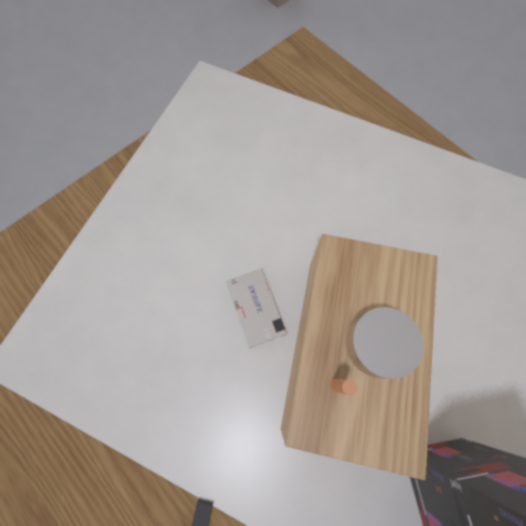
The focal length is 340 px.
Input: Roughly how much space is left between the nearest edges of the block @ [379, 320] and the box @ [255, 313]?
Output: 1.0 centimetres
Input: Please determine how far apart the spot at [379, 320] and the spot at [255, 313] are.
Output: 12.1 centimetres
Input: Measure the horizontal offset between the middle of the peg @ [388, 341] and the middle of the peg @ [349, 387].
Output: 4.0 centimetres
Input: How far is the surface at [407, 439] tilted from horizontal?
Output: 0 degrees
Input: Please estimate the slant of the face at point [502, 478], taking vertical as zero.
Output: 0 degrees
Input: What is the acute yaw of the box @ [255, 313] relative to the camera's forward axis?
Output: 19 degrees
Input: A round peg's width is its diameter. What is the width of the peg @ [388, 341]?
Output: 4.4 centimetres
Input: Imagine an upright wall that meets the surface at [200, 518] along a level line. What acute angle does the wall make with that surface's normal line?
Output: 0 degrees
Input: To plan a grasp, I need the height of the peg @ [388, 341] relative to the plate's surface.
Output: 2.1 centimetres
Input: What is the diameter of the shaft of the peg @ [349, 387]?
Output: 0.8 centimetres
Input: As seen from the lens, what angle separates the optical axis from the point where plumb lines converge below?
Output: 18 degrees
